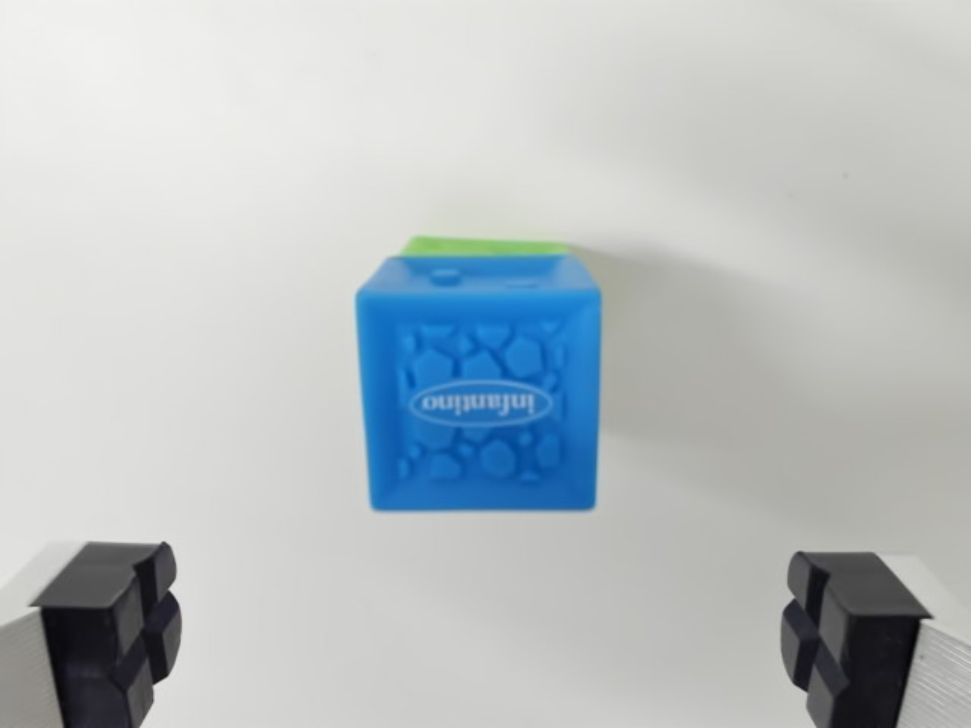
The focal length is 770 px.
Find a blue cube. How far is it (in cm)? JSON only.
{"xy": [480, 348], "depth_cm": 17.0}
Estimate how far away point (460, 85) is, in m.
0.249
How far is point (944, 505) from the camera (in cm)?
29.2
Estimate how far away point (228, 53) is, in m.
0.246
